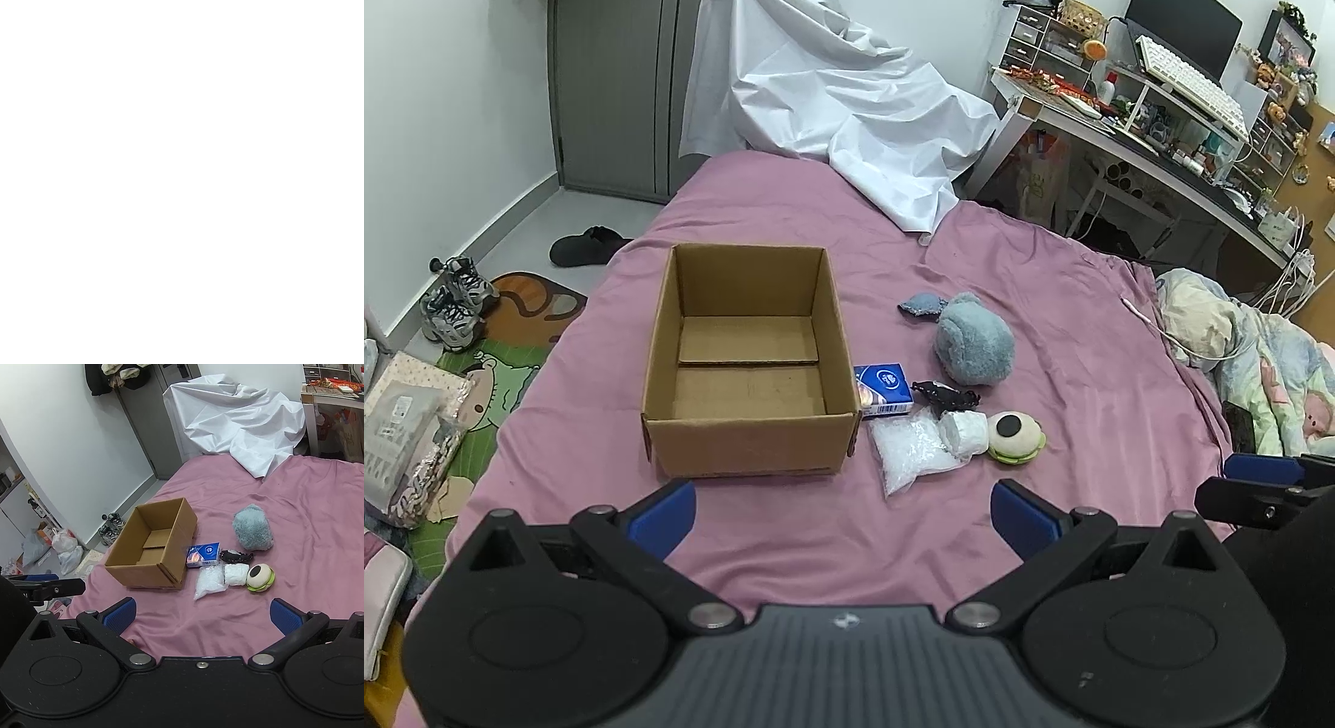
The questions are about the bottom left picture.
Query: Length of the straight line joining the fluffy blue-grey plush seen at (x=253, y=528) and the blue tissue pack seen at (x=203, y=554)?
Result: roughly 12.4 cm
Query: Does the blue tissue pack seen at (x=203, y=554) lie farther from the camera than the fluffy blue-grey plush seen at (x=253, y=528)?
Result: yes
Query: Less than 47 cm from the camera: is that where the white roll seen at (x=236, y=574) is?
Result: yes
Query: If you measured straight from the one-eyed green plush seen at (x=260, y=576) to the white roll seen at (x=236, y=574) with a ruler, what would you get?
Result: roughly 4.9 cm
Query: Estimate how far from the lens point (x=202, y=712) is.
Result: roughly 3.6 cm
